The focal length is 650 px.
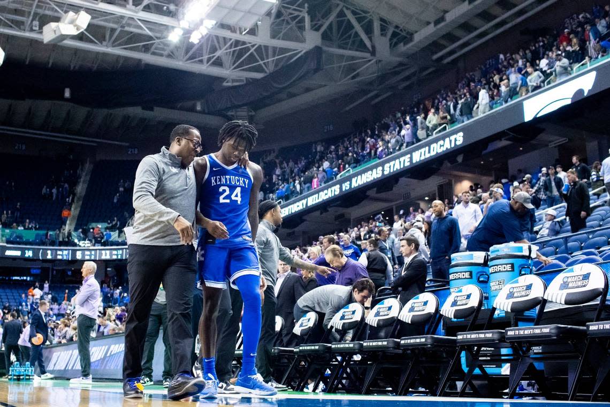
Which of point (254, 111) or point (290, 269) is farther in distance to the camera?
point (254, 111)

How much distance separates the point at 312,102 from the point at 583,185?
20.6 m

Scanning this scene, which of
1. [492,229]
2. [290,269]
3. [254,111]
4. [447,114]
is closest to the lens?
[492,229]

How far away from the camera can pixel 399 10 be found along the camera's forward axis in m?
22.0

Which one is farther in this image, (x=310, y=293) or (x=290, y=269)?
(x=290, y=269)

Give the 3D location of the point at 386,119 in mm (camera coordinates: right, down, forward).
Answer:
(3182, -3308, 25609)

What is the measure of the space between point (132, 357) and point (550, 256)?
6.56 meters

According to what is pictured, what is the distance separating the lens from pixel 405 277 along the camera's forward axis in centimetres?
625

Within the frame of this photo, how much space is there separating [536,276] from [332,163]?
68.7 feet

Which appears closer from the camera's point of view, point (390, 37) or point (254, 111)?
point (390, 37)

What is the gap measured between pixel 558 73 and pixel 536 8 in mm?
6886

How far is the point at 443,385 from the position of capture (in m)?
4.65

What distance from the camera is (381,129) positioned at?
25.6m

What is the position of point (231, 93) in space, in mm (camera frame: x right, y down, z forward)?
(-3058, -4581, 27312)

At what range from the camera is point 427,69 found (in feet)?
83.7

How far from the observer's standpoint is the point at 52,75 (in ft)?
83.5

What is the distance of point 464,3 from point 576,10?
10.8ft

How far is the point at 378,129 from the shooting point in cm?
2612

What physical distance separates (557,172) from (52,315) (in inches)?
801

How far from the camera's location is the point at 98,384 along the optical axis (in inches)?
282

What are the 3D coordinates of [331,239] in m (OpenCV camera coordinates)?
(0.33, 0.45, 8.23)

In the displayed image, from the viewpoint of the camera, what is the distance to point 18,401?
9.96 ft

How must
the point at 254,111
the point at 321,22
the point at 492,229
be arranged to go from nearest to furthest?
1. the point at 492,229
2. the point at 321,22
3. the point at 254,111
